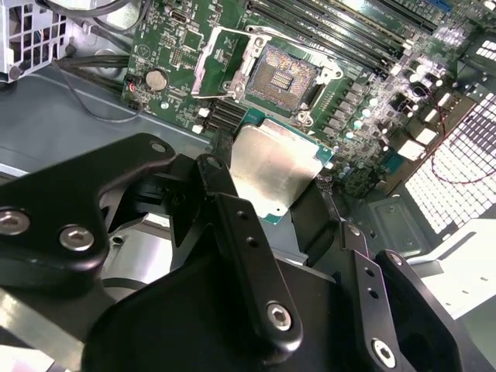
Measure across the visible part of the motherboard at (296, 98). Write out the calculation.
True span ≈ 33.3 cm
Opposite edges: (123, 98), (459, 98)
Span in pixels = 459 - 123 = 336 px
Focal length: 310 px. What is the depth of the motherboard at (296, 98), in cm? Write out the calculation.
Distance = focal length * true span / span in pixels = 310 * 33.3 / 336 = 30.7 cm
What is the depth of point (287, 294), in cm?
6.9
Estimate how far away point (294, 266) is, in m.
0.089
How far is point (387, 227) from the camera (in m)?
0.297
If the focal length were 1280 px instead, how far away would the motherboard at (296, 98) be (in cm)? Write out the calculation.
Distance = focal length * true span / span in pixels = 1280 * 33.3 / 336 = 126.9 cm
